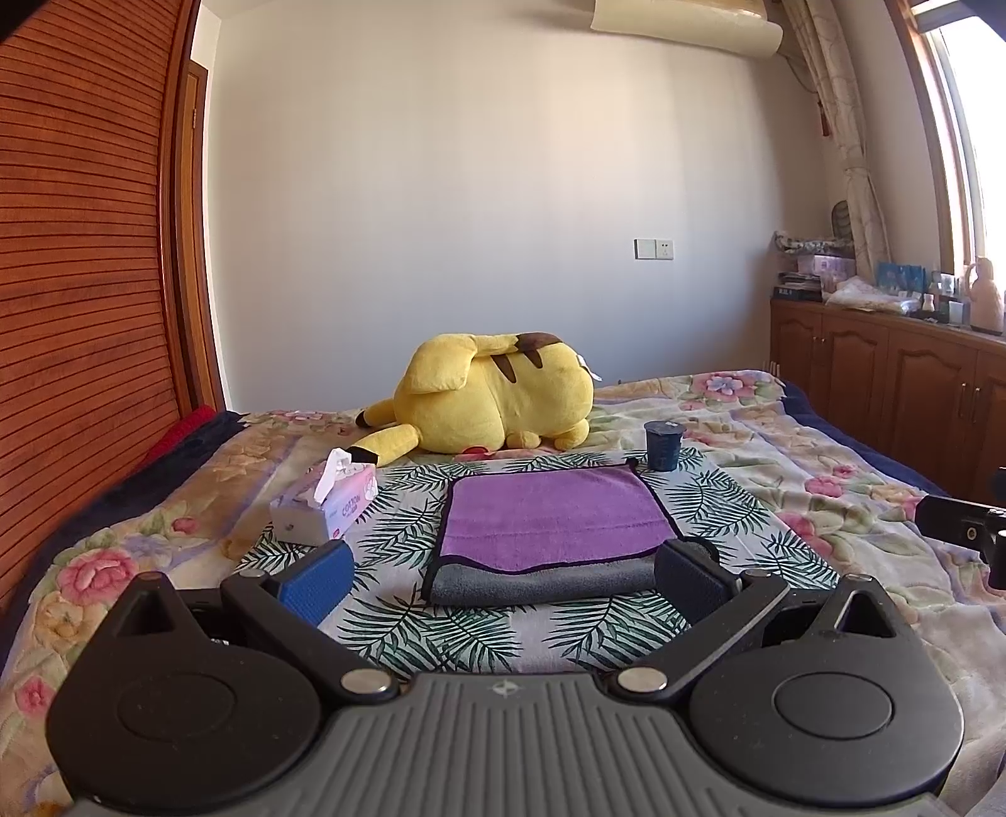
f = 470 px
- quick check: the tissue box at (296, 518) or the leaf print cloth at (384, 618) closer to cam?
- the leaf print cloth
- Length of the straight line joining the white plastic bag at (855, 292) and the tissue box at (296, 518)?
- 180.1 centimetres
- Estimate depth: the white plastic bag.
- 128.7 centimetres
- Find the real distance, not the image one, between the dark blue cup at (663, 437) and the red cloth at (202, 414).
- 94.3 centimetres
